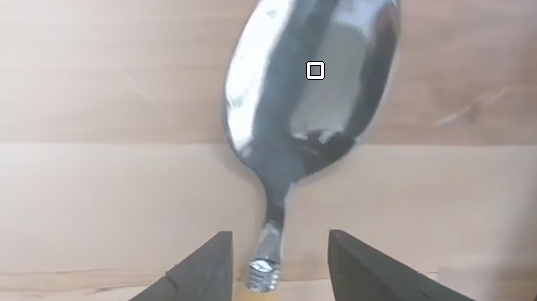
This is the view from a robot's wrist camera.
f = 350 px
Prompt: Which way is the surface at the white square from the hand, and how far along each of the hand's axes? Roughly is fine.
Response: Right: 1 cm, up: 5 cm, forward: 0 cm.

